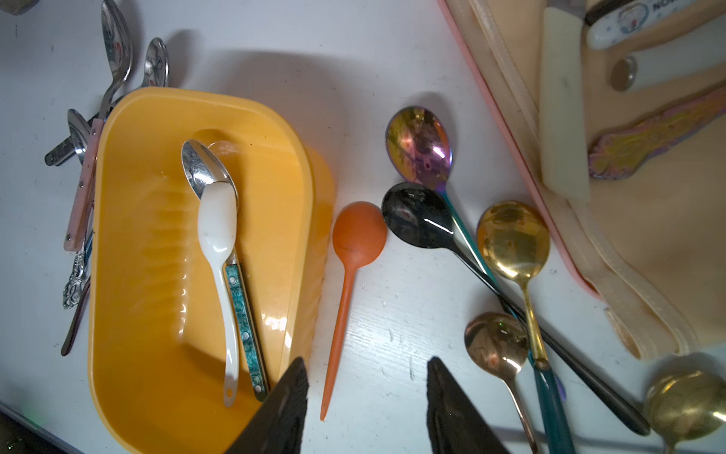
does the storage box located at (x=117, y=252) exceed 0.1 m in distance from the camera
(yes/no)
Yes
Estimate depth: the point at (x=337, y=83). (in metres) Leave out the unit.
0.192
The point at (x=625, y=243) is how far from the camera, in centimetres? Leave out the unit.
14.9
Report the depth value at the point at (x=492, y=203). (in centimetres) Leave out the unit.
17.1
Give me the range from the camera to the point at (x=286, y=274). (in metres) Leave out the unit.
0.214
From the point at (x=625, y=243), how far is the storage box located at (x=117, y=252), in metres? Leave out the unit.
0.343
